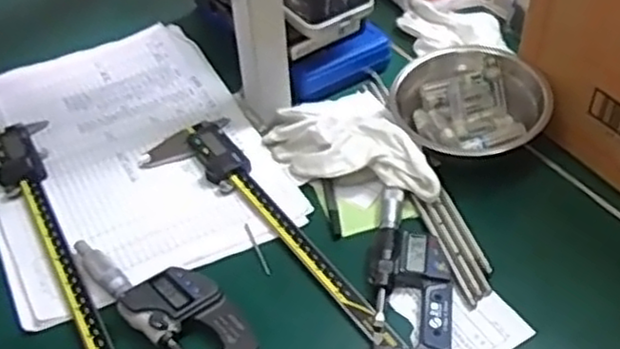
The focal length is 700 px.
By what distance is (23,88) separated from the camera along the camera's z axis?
0.66 meters

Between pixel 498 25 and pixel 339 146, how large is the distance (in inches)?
9.92

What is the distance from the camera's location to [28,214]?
0.55m

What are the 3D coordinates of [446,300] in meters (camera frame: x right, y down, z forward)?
(0.093, 0.086, 0.468)

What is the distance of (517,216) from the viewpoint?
0.56 meters

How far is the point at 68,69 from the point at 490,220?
1.330 feet

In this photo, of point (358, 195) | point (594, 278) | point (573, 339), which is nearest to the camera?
point (573, 339)

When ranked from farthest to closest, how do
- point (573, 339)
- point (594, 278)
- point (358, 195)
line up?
point (358, 195)
point (594, 278)
point (573, 339)

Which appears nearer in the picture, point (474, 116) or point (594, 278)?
point (594, 278)

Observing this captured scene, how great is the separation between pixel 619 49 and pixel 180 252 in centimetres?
35.2

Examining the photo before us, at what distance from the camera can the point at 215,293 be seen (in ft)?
1.56

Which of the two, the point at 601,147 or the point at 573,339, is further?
the point at 601,147

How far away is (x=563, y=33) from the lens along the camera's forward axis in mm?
541

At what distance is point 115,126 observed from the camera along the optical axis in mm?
632

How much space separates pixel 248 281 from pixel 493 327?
174mm

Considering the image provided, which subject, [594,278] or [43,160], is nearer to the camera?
[594,278]

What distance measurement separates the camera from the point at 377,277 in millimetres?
483

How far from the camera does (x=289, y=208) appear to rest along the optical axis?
0.55 meters

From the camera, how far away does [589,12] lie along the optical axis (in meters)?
0.51

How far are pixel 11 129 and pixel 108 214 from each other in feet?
0.42

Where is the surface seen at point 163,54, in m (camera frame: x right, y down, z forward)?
(-0.136, -0.111, 0.694)

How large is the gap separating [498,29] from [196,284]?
40.7 centimetres

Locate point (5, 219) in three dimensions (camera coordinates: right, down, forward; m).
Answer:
(-0.224, 0.035, 0.546)
